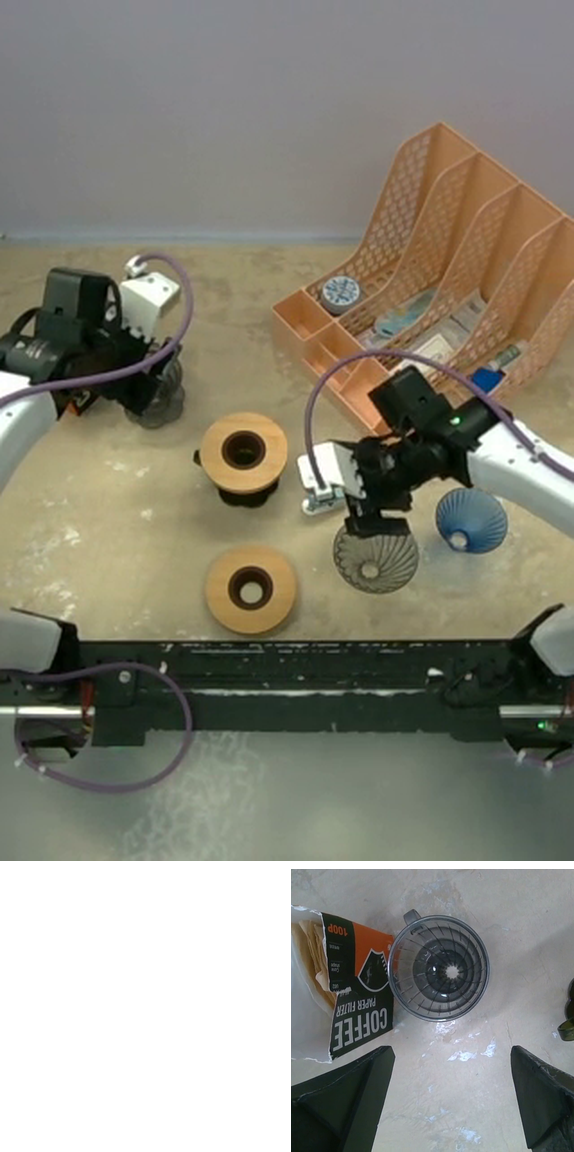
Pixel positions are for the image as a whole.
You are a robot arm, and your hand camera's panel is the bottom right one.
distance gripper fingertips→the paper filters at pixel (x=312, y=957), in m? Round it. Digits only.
0.17
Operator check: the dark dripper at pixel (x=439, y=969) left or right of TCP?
left
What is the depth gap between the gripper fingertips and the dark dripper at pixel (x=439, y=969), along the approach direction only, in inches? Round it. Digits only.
6
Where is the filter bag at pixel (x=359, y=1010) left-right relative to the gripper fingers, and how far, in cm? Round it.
10 to the left
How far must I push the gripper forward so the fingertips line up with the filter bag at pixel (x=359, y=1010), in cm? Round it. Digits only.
9
